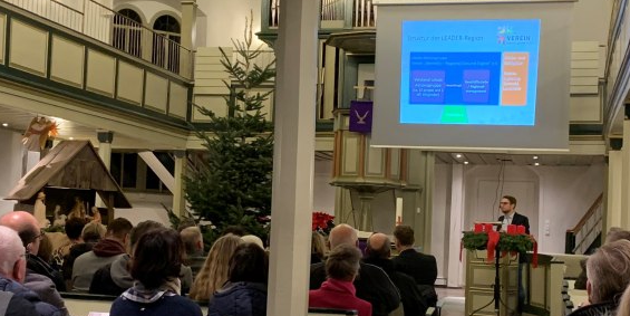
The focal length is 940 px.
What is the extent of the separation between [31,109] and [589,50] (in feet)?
29.7

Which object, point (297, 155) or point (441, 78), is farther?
point (441, 78)

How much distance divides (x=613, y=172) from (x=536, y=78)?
22.1 ft

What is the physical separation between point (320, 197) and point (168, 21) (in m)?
5.15

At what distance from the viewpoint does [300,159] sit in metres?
4.88

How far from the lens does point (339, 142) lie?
15.4 m

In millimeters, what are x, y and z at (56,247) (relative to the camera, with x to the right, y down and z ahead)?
(-2269, 782, 8173)

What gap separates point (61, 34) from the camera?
14.1m

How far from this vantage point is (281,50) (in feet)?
16.2

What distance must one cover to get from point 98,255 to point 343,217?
34.1 ft

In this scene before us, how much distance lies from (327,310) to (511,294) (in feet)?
23.2

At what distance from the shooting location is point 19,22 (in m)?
13.0

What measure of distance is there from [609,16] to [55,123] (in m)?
9.11

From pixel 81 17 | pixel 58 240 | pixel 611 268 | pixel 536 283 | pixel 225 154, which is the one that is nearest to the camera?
pixel 611 268

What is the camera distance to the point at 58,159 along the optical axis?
9.80 metres

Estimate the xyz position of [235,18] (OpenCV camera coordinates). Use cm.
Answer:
(-173, -303, 2065)

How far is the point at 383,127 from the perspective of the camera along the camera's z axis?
9.41m

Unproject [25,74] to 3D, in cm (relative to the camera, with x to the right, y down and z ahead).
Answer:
(-404, -116, 1308)

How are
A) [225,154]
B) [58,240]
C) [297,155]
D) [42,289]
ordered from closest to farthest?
[42,289]
[297,155]
[58,240]
[225,154]

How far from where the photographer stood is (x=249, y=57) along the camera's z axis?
10883mm

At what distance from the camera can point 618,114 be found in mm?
13018

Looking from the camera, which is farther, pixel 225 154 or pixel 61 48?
pixel 61 48

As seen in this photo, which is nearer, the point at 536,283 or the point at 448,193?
the point at 536,283
